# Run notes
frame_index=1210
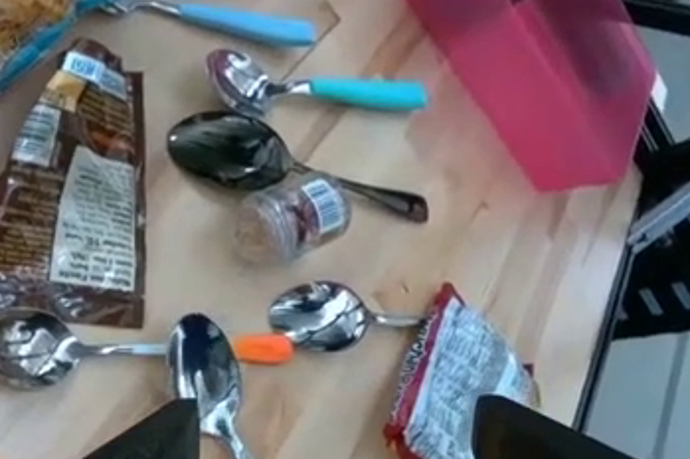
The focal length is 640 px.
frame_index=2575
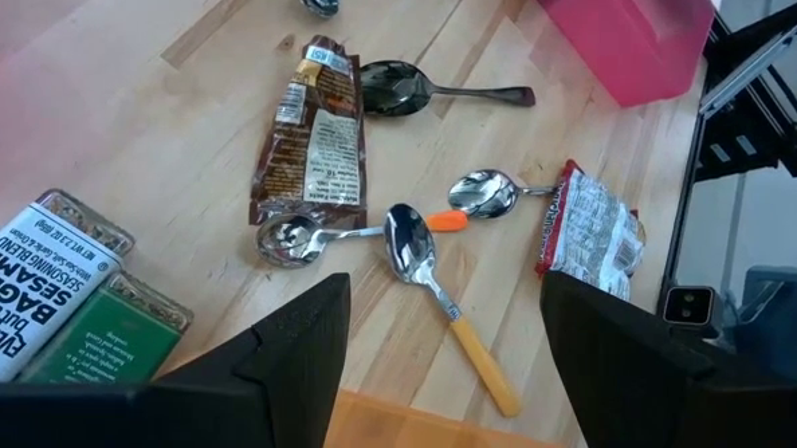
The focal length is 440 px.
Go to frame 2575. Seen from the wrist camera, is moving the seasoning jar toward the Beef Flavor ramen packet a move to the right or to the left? right
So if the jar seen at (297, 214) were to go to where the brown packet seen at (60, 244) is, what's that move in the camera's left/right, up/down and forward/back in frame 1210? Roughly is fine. 11 cm to the left, 2 cm down, 5 cm back
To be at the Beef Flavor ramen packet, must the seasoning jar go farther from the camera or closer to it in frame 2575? farther
